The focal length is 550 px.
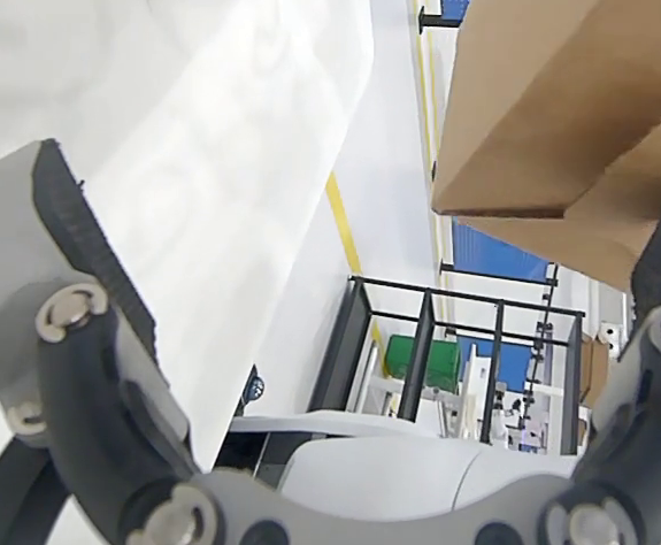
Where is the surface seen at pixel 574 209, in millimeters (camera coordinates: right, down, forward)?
(60, -15, 131)

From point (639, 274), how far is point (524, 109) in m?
0.041

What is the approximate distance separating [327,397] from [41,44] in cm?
238.1

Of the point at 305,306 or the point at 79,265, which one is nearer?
the point at 79,265

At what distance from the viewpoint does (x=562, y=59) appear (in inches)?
3.90

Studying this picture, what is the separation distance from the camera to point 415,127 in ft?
11.393

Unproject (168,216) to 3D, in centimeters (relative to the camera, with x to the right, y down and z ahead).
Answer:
(-8.9, -3.1, 31.2)

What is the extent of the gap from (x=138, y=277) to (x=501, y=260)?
13.356 ft

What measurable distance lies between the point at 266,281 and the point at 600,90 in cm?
38.1

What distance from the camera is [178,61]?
0.287m

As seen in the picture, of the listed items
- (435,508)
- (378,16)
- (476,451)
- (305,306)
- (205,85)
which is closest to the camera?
(205,85)

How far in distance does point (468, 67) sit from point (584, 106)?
50 mm

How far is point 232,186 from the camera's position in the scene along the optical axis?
0.377 meters

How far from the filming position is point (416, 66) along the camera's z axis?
3.257m

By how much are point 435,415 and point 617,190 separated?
322.6 centimetres

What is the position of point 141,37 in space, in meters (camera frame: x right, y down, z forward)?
(-0.091, -0.110, 0.254)

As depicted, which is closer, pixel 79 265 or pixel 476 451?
pixel 79 265

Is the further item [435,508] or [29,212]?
[435,508]

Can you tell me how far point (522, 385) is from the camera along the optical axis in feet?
9.434

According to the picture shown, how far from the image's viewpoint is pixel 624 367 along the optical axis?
8.7cm

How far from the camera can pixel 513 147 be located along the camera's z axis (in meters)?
0.121

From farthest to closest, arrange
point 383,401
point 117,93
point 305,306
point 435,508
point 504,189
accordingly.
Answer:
1. point 383,401
2. point 305,306
3. point 435,508
4. point 117,93
5. point 504,189

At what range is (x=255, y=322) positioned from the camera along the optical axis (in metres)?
0.464
